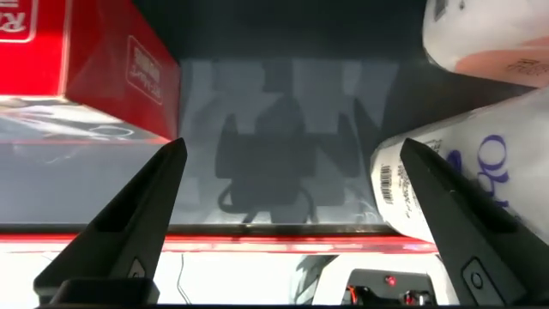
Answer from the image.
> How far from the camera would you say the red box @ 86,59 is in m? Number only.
0.113
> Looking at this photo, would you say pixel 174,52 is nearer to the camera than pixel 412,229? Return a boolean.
False
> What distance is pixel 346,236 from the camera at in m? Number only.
0.218
